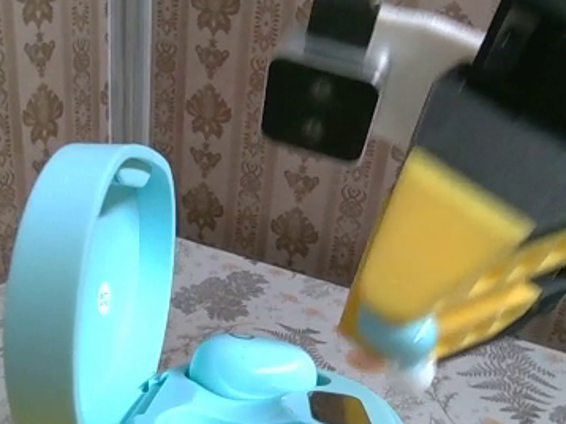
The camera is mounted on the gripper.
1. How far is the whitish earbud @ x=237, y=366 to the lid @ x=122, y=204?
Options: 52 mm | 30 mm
30 mm
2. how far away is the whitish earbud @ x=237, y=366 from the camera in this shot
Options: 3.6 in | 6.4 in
3.6 in
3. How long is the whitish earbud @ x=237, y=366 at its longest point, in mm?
19 mm
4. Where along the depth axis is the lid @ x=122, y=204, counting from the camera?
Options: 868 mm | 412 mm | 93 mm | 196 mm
93 mm
